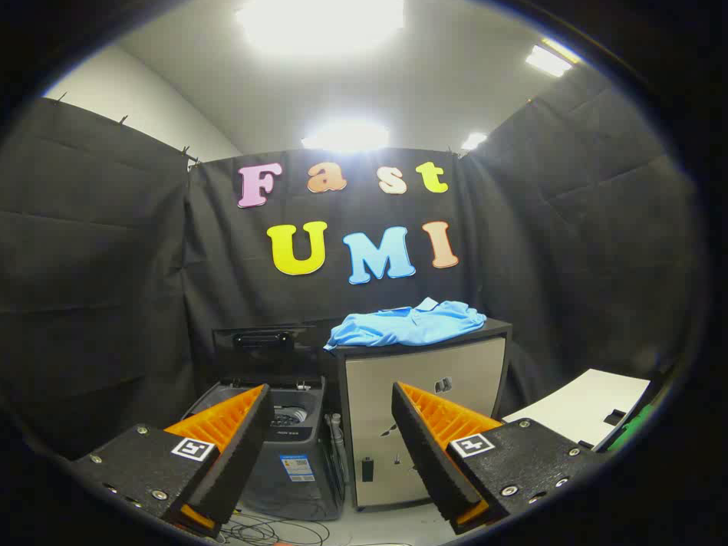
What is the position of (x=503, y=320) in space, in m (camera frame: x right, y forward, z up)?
(0.734, 1.145, -0.268)

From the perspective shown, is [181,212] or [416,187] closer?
[181,212]

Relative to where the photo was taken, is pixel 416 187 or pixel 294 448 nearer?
pixel 294 448

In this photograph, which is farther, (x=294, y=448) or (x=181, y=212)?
(x=181, y=212)

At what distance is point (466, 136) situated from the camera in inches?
104.72

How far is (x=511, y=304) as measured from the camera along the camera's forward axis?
3.677 feet

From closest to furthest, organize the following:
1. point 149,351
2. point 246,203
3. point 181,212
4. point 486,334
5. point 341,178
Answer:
1. point 486,334
2. point 149,351
3. point 181,212
4. point 246,203
5. point 341,178

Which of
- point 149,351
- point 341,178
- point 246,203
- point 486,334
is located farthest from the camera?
point 341,178

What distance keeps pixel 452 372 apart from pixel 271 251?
110.3cm

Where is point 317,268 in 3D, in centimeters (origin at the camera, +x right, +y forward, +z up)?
(-23.9, 129.5, 3.1)

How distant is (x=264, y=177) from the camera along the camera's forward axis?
1274mm

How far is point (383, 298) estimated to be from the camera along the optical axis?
1283 millimetres

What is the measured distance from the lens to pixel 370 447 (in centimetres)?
44.4

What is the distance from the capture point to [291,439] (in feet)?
1.218

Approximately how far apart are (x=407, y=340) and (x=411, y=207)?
1131 mm

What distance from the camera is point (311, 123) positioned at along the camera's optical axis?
2261 millimetres

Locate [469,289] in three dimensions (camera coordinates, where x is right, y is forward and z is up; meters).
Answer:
(0.593, 1.325, -0.100)

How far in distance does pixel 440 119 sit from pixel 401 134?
0.566 meters

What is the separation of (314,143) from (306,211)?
170.4 centimetres

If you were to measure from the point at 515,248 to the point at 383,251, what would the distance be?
2.350ft

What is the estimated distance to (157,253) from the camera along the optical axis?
2.728 ft

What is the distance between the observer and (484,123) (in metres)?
2.339

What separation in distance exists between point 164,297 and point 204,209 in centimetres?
56.7
